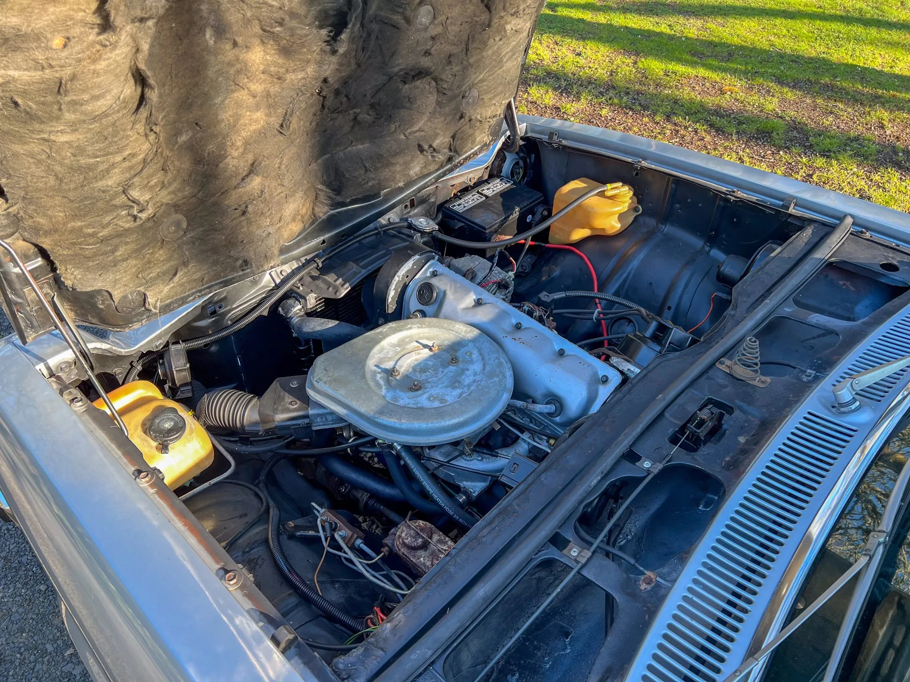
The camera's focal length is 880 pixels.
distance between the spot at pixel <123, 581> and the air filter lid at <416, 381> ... 0.58 meters
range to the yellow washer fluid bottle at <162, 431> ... 1.52 meters
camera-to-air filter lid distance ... 1.58 meters
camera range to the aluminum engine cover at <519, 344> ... 1.68 meters
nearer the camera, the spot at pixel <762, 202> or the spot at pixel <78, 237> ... the spot at pixel <78, 237>
